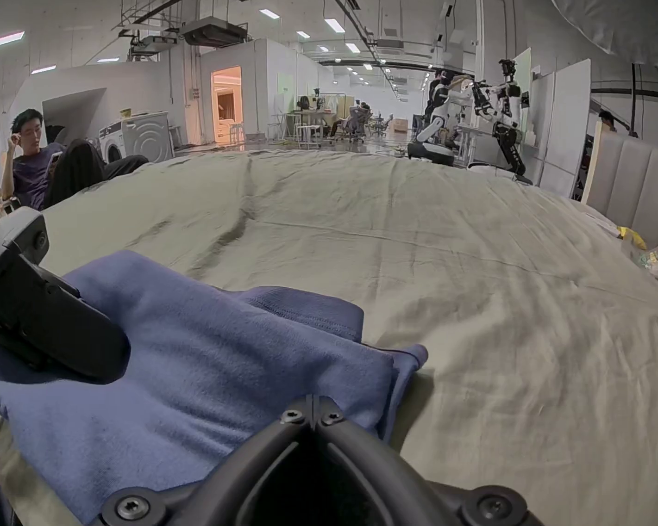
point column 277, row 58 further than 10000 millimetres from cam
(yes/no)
No
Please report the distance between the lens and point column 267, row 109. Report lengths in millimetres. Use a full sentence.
In this image, the depth of point column 267, row 109 is roughly 6159 millimetres.
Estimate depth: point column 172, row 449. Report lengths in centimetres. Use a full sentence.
In camera coordinates, point column 172, row 449 has a depth of 8.9 centimetres.
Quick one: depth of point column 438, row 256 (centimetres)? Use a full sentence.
Along the camera's viewing axis, point column 438, row 256 is 27.0 centimetres out.
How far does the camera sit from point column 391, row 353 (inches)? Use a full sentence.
The z-distance from the camera to point column 391, row 353 is 5.7 inches.
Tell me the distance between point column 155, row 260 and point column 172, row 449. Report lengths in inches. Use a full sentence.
Measured point to point, point column 155, row 260 and point column 172, row 449 are 8.3 inches apart.
